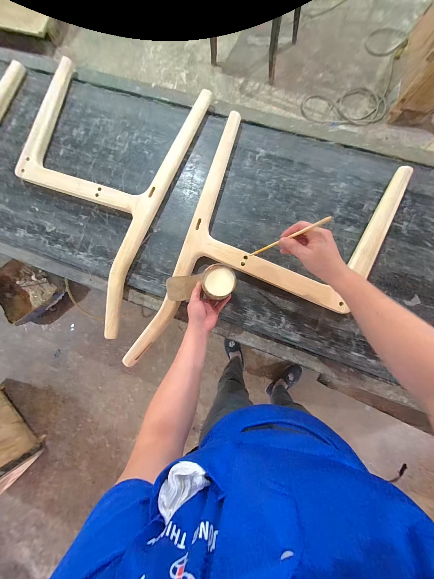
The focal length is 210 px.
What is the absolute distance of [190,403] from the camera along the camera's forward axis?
39.5 centimetres

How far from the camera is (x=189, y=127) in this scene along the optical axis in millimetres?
617

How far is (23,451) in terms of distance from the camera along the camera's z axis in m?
1.078

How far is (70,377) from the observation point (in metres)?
1.320

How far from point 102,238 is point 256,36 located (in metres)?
1.760

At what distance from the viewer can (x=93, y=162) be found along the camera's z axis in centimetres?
66.3

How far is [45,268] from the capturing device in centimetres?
66.2

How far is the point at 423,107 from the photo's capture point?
3.736ft

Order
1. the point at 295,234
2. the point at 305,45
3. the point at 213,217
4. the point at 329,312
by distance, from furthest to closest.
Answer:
the point at 305,45 > the point at 213,217 > the point at 329,312 > the point at 295,234

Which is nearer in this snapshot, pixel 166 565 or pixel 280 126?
pixel 166 565

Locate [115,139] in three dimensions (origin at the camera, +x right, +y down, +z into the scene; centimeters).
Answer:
(-32.3, -48.0, 66.3)

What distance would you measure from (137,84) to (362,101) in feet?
4.583

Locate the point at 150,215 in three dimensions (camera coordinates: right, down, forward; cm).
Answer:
(-19.6, -21.9, 61.3)

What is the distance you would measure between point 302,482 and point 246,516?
7.8 centimetres

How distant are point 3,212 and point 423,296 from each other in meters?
1.268

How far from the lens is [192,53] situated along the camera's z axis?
142.3 centimetres

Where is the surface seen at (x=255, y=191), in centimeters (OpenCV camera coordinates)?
(11.2, -28.3, 60.2)

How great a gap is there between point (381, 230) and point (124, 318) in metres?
1.291

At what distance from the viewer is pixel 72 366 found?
1326 mm

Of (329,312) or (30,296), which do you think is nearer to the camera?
(329,312)

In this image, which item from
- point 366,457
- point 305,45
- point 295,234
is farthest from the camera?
point 305,45

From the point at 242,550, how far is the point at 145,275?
1.839 ft

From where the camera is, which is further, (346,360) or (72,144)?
(72,144)
